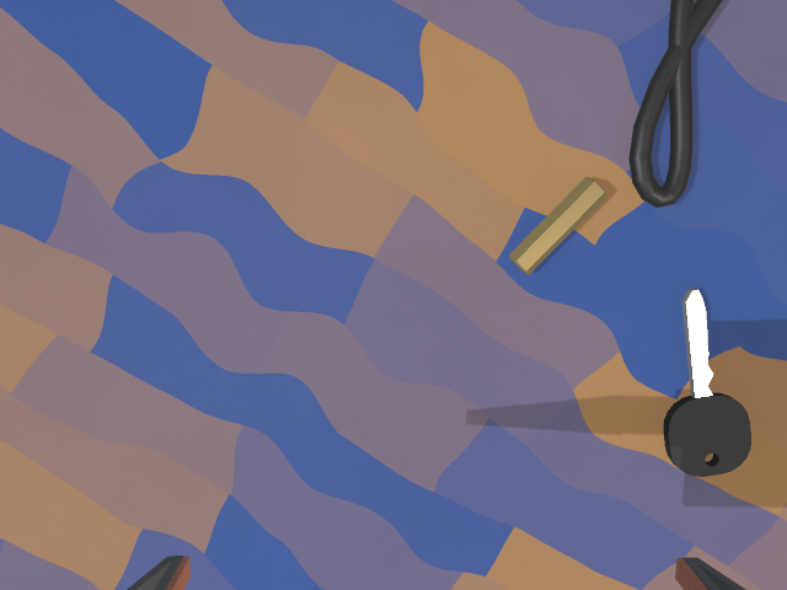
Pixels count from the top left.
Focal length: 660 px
The driver bit at (557, 225): lateral and vertical shift needed to align the TCP? Use centimetres.
=> 3.8 cm right and 5.7 cm up.
How far apart are the jaw tips and the key at (703, 409)? Use centimetres.
=> 11.0 cm.
State the lateral offset of the point at (490, 283) with respect to the gripper tips. Use centimetres.
=> 2.1 cm right.
